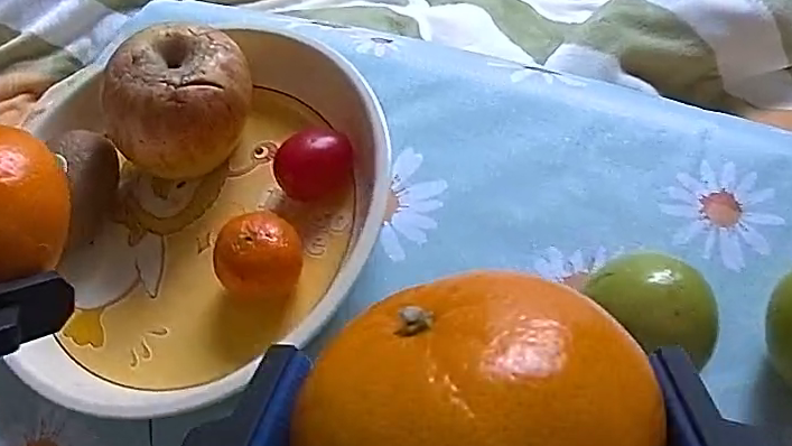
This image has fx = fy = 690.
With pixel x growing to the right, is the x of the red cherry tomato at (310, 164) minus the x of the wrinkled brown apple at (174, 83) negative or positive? positive
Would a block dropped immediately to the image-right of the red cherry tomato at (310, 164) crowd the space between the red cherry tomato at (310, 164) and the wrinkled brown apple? no
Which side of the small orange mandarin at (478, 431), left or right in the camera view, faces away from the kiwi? right
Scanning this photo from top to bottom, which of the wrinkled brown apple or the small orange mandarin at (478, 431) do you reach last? the small orange mandarin
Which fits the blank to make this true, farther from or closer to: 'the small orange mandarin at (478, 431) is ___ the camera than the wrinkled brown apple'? closer to
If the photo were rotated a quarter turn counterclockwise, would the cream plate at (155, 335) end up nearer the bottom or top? bottom
